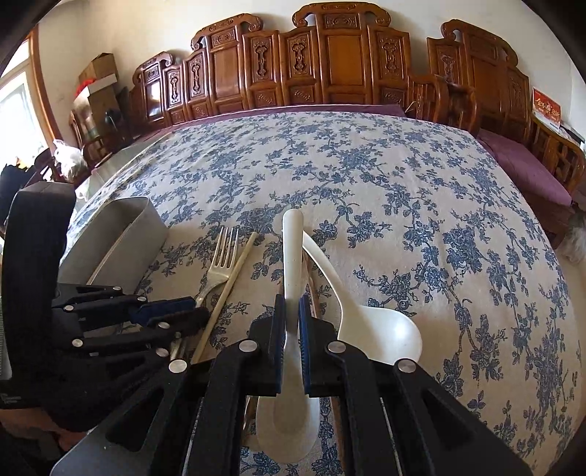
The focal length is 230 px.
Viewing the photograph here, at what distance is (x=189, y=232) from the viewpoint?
0.256 metres

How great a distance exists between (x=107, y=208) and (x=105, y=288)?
0.192m

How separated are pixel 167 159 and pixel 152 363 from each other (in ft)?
1.672

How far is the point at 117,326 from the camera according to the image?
175 mm

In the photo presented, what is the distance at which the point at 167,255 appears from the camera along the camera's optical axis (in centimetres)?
23.5

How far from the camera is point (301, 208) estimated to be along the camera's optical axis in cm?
25.6

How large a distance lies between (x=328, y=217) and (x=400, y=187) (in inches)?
4.51

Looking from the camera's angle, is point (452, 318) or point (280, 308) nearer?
point (280, 308)

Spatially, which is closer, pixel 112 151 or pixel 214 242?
pixel 214 242

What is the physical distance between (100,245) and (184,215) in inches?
5.66

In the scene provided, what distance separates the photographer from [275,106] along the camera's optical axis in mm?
1105

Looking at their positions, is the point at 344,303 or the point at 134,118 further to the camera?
the point at 134,118

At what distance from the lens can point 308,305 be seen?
11.2 cm

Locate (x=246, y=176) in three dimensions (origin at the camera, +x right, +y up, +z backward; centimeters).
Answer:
(-6.8, 10.7, -32.3)

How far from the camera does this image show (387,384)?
2.47 inches

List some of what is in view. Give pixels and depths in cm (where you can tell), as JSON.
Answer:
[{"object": "white spoon", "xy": [292, 256], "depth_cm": 13.3}, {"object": "window", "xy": [15, 106]}]

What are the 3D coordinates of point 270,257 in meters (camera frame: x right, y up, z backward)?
(-0.020, -0.010, -0.212)

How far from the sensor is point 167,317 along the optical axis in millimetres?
137
